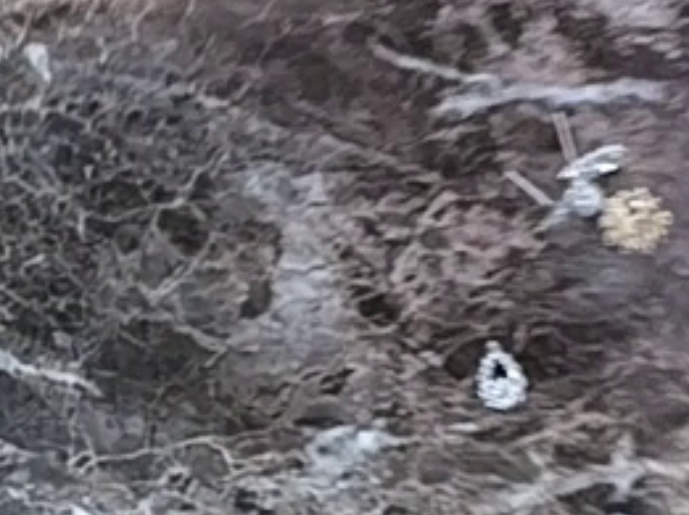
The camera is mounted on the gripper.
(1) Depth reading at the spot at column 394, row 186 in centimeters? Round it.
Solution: 18
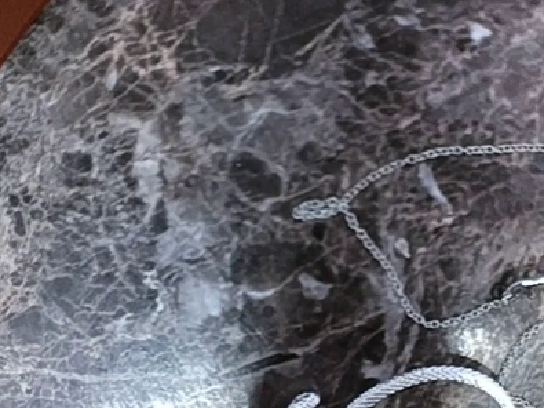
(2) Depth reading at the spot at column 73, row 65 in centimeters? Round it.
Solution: 9
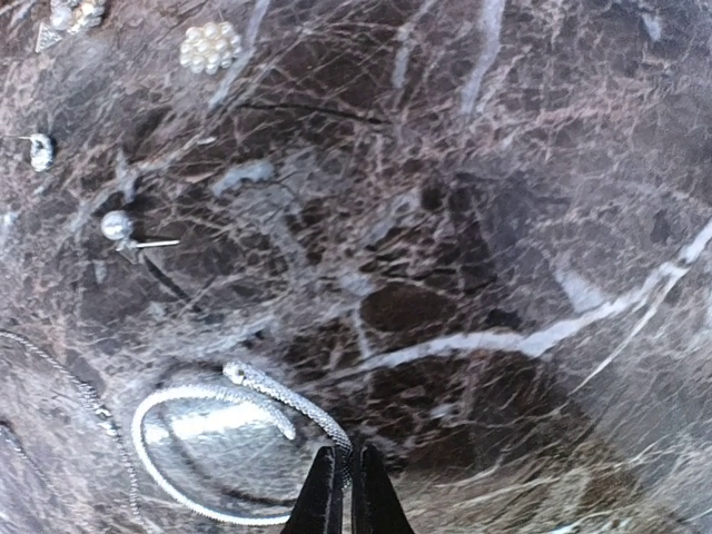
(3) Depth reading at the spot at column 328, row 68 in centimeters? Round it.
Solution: 7
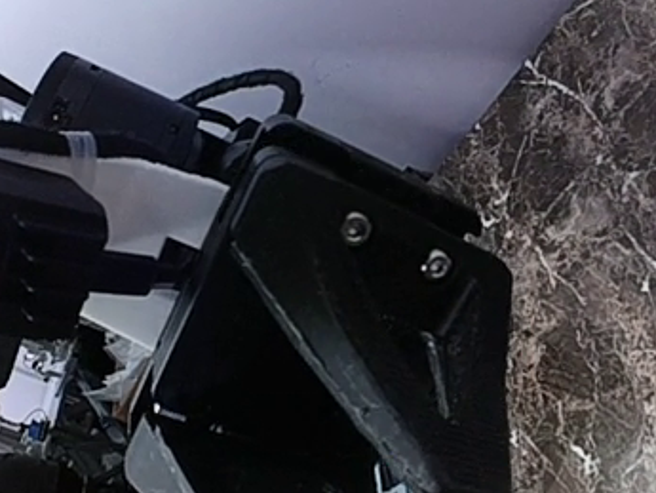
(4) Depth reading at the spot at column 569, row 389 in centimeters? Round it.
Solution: 41
